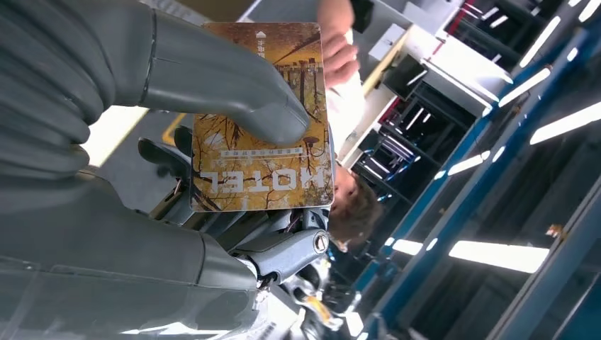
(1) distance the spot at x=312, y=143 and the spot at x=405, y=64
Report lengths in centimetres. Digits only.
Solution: 315.1
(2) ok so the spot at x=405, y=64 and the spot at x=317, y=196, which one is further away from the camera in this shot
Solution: spot at x=405, y=64
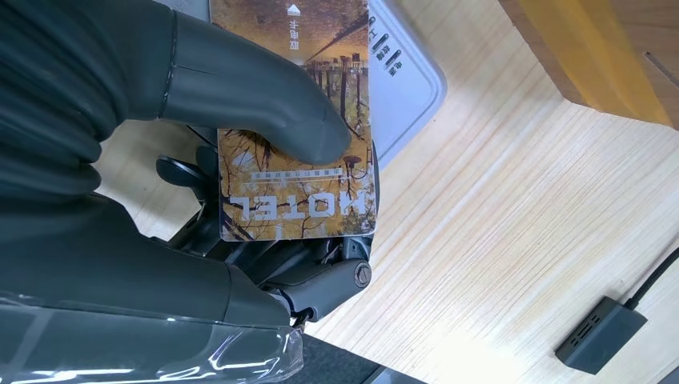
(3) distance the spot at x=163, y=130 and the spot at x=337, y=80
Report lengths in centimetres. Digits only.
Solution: 10.1
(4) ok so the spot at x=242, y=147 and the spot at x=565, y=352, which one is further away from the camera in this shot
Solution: spot at x=565, y=352
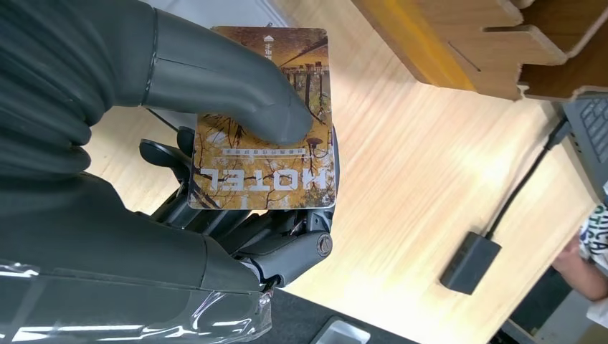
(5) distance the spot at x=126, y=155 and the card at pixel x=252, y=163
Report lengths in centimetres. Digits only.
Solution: 13.3
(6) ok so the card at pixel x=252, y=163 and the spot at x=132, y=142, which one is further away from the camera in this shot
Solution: spot at x=132, y=142
